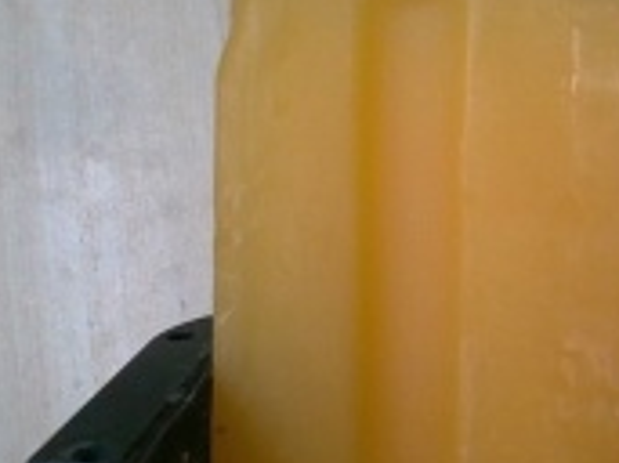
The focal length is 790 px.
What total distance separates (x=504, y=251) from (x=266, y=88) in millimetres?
29

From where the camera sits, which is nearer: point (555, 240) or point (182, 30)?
point (555, 240)

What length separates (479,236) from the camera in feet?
0.245

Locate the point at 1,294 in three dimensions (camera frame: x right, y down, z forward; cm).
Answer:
(-7.0, 1.5, 19.7)

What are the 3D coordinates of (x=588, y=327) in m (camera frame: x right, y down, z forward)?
(0.027, 0.009, 0.073)

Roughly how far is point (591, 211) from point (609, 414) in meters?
0.020

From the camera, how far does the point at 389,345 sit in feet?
0.255

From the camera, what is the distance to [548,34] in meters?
0.076

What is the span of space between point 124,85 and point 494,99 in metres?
0.142

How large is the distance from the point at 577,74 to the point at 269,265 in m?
0.036

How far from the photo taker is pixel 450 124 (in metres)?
0.077

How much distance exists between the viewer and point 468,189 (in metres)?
0.076

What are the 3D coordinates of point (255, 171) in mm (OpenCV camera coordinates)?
(-5, -6, 82)

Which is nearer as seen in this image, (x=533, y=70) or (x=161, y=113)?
(x=533, y=70)

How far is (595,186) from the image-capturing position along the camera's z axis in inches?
2.90

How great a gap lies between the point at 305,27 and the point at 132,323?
0.408ft

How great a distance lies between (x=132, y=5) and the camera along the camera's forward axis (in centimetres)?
20.6

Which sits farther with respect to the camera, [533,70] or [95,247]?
[95,247]

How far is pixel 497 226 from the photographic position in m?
0.075

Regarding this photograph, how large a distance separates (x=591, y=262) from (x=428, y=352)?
0.018 meters

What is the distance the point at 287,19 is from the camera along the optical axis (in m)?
0.082
